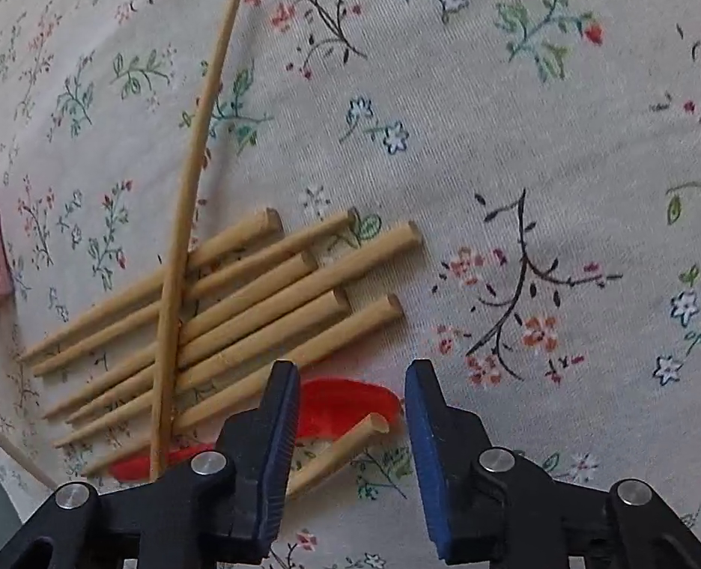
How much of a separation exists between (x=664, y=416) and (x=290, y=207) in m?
0.136

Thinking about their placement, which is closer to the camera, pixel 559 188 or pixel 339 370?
pixel 559 188

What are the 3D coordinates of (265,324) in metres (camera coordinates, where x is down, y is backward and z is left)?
(0.014, -0.155, 0.029)

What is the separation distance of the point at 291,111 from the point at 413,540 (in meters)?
0.157

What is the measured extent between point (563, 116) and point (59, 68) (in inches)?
10.17

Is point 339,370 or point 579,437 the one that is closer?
point 579,437

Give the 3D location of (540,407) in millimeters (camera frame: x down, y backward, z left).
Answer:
(37, -124, -56)

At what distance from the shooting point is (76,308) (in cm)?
21.2

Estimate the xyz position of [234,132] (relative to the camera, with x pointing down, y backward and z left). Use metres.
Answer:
(-0.054, -0.154, 0.042)

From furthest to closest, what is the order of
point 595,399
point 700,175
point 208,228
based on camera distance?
point 208,228
point 595,399
point 700,175

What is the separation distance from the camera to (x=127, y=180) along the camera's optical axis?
0.182 m

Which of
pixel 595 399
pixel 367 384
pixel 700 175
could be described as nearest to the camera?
pixel 700 175

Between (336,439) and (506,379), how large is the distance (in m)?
0.060

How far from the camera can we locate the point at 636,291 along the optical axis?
10.8 cm

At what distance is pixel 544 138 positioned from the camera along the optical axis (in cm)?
11.2

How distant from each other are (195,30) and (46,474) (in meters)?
0.319

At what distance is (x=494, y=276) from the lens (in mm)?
124

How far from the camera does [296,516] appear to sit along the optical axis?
0.170m

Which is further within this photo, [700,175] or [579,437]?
[579,437]

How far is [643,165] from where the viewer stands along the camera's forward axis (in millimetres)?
101

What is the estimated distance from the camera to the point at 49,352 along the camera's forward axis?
0.233 meters

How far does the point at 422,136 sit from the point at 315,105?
1.48 inches

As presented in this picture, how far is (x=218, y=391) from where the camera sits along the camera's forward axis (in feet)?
0.573
